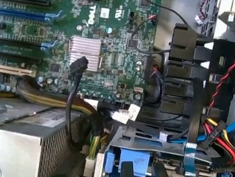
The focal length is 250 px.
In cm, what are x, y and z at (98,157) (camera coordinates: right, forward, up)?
(-1.7, 22.4, -6.3)

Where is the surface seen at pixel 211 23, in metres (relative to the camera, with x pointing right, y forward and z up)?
(0.107, 0.283, 0.074)

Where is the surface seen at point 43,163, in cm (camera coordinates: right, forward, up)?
(-7.1, 23.5, -7.2)

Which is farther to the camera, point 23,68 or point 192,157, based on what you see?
point 23,68

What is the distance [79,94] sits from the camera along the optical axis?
0.360m

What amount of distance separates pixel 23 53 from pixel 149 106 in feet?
0.662

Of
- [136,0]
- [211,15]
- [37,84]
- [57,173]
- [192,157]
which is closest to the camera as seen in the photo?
[192,157]

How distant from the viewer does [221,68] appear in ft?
0.852

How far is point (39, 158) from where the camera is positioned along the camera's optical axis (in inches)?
8.73

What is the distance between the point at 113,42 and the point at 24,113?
0.157 m

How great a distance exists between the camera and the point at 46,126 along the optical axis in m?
0.257

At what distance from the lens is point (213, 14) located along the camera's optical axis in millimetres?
286

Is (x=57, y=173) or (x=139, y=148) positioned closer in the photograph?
(x=139, y=148)

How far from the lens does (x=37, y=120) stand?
279 mm

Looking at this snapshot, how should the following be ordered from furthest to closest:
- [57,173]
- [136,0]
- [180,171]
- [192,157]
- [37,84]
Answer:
[136,0], [37,84], [57,173], [180,171], [192,157]

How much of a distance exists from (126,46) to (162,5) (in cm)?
7.8

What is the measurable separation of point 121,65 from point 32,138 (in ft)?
0.585

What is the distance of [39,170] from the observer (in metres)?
0.226

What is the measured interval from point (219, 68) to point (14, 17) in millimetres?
296

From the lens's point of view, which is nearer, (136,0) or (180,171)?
(180,171)

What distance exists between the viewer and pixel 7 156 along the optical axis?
224mm

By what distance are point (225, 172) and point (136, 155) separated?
0.268ft

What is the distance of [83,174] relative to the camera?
0.980ft
